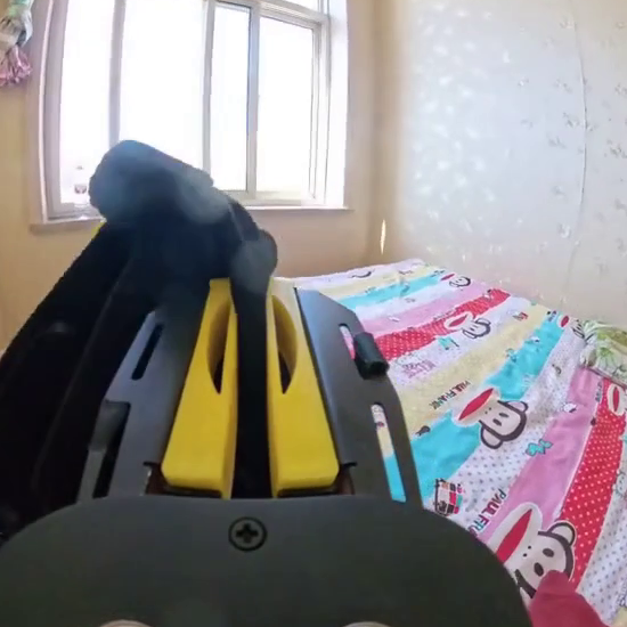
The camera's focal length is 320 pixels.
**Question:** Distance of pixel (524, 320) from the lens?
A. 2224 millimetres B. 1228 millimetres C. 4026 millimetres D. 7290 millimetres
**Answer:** B. 1228 millimetres

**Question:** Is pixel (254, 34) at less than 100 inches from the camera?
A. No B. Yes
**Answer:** B. Yes

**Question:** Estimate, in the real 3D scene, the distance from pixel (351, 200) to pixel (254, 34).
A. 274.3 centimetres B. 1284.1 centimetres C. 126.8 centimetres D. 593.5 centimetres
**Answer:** C. 126.8 centimetres

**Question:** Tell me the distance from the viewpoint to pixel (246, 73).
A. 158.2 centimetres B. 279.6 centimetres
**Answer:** A. 158.2 centimetres

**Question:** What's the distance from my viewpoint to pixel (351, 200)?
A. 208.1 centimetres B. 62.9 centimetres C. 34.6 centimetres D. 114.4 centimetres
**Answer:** A. 208.1 centimetres

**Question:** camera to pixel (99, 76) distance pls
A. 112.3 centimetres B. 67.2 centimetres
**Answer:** A. 112.3 centimetres

